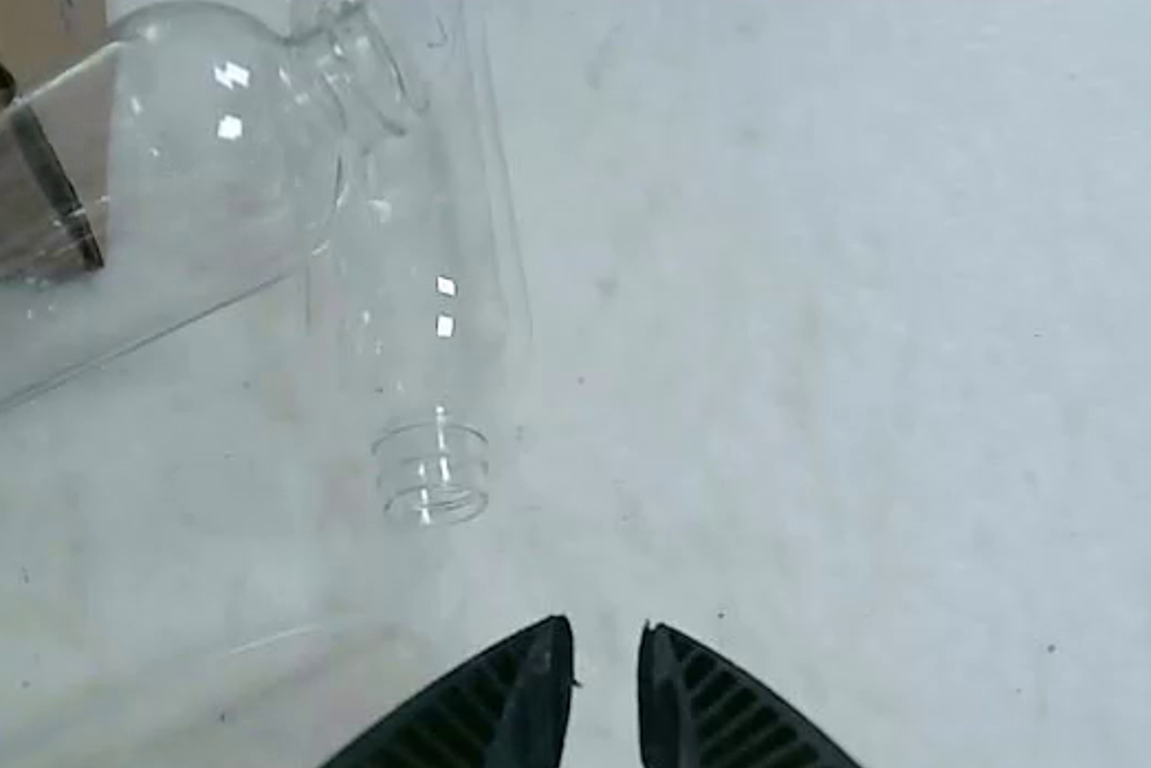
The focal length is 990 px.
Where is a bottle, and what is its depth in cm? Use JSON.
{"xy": [227, 137], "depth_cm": 21.7}
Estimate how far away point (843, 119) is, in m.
0.255
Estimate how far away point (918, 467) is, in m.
0.214
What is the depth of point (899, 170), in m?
0.249
